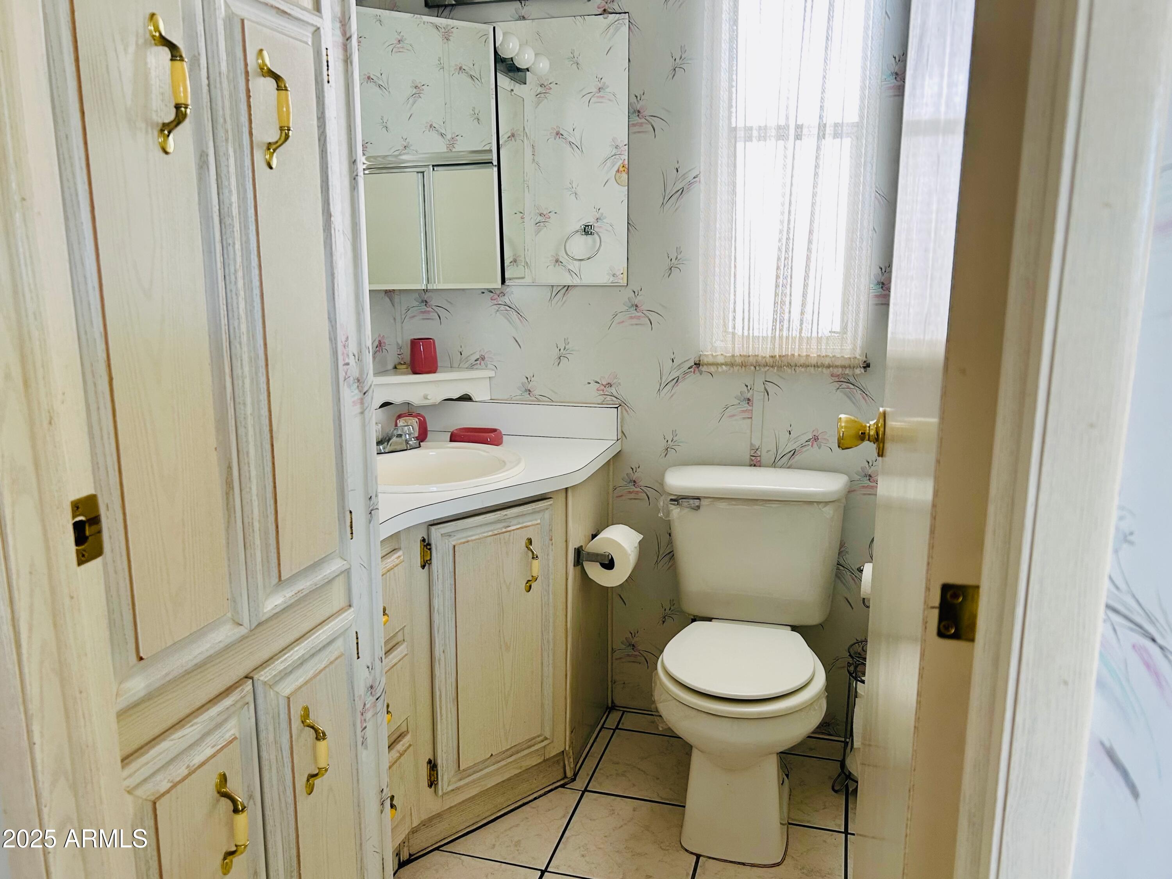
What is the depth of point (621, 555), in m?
2.066
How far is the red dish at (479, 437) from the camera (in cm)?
238.0
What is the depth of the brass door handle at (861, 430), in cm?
118.3
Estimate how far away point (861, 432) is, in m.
1.152
